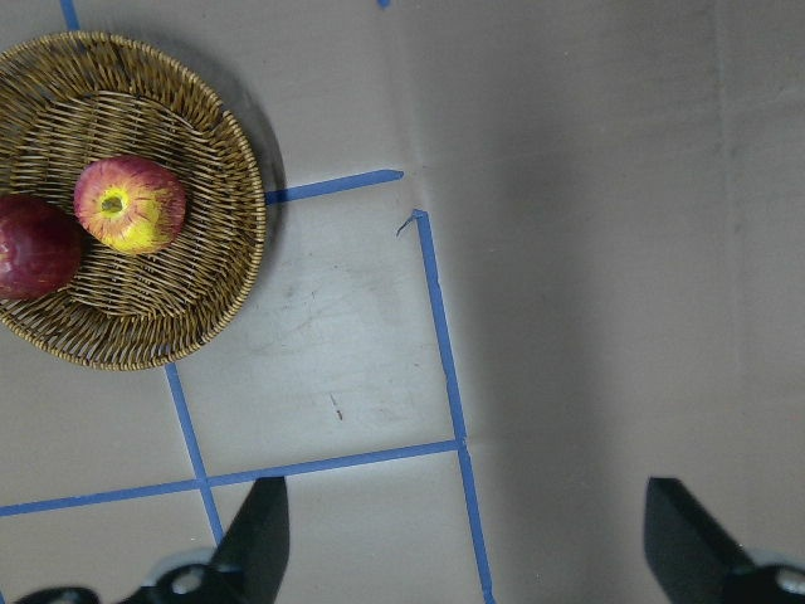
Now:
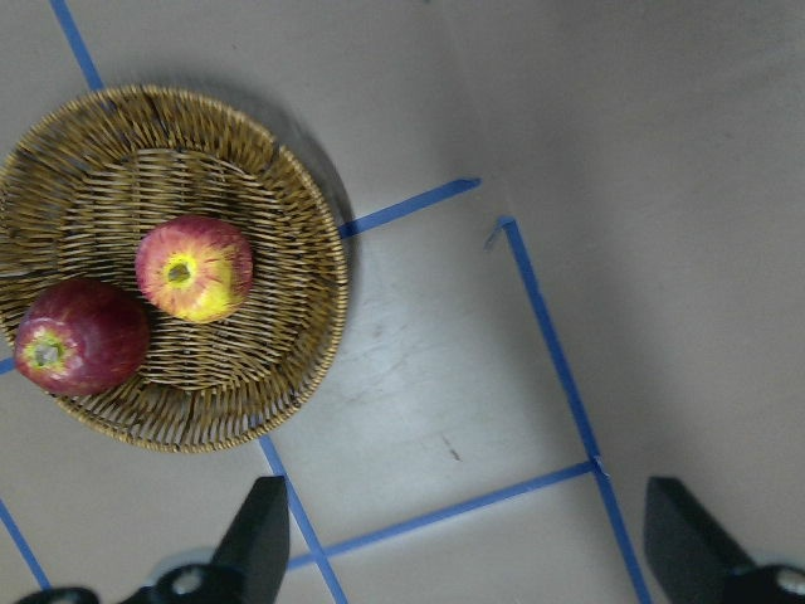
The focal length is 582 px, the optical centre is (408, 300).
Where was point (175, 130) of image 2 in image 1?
[136, 78]
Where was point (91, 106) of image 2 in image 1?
[61, 43]
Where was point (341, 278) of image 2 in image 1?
[259, 237]
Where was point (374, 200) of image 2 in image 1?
[306, 174]
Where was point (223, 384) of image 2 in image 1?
[141, 314]
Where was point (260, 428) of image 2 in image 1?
[165, 358]
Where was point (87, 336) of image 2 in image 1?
[19, 246]
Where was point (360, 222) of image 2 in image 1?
[290, 191]
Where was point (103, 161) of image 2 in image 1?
[67, 94]
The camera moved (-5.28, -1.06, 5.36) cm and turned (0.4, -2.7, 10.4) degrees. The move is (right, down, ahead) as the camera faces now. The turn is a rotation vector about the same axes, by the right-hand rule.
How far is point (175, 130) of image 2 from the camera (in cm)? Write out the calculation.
In image 1: (136, 78)
Lens distortion: small
Corrected for the turn = (136, 78) rotated by (-0.4, 2.7, -10.4) degrees = (135, 136)
Parallax in x = 135 - 175 = -40 px
Pixels from centre = 135 - 408 = -273 px
Depth = (focal length × move right - pixels from centre × move ahead) / parallax = (582 × (-5.28) - (-273) × 5.36) / (-40) = (-3072.96 - (-1463.28)) / (-40) = -1609.68 / (-40) = 40.2 cm
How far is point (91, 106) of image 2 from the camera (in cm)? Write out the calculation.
In image 1: (61, 43)
Lens distortion: small
Corrected for the turn = (61, 43) rotated by (-0.4, 2.7, -10.4) degrees = (59, 117)
Parallax in x = 59 - 91 = -32 px
Pixels from centre = 59 - 408 = -349 px
Depth = (focal length × move right - pixels from centre × move ahead) / parallax = (582 × (-5.28) - (-349) × 5.36) / (-32) = (-3072.96 - (-1870.64)) / (-32) = -1202.32 / (-32) = 37.6 cm
